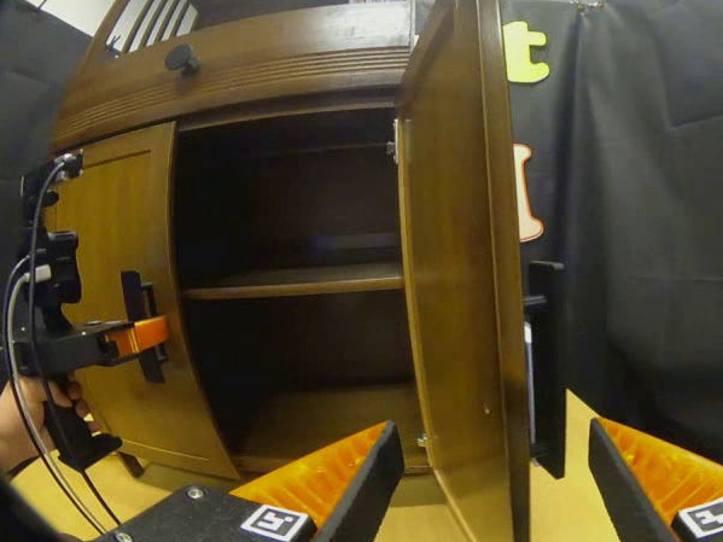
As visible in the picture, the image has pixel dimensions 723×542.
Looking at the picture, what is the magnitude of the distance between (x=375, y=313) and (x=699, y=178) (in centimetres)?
73.0

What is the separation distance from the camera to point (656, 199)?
635 mm

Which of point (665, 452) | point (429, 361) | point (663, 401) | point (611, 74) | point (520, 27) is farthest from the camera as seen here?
point (520, 27)

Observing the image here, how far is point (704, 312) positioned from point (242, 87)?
0.86 metres

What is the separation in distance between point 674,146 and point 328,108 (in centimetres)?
70.1

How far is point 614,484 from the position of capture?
8.4 cm

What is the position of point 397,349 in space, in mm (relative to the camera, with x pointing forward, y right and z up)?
(791, 69, -184)

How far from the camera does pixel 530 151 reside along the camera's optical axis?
1039 mm

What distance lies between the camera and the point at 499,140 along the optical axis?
0.394ft

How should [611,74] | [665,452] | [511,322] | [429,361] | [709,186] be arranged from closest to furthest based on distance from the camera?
[665,452] < [511,322] < [429,361] < [709,186] < [611,74]

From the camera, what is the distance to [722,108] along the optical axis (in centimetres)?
42.3

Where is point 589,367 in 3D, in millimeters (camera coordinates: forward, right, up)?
(888, 597, -313)

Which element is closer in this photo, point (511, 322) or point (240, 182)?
point (511, 322)

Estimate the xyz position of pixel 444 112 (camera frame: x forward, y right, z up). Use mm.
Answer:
(179, 38, 91)

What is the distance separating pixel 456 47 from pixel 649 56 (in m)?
0.89

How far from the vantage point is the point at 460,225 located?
169 mm

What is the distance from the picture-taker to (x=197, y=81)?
0.40 m

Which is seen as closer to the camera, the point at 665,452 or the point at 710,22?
the point at 665,452

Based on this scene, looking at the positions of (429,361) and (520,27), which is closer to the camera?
(429,361)

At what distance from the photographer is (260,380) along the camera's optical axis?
32.66 inches

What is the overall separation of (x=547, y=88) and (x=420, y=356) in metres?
1.10

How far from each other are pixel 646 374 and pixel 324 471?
862mm

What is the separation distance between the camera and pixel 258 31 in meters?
0.39
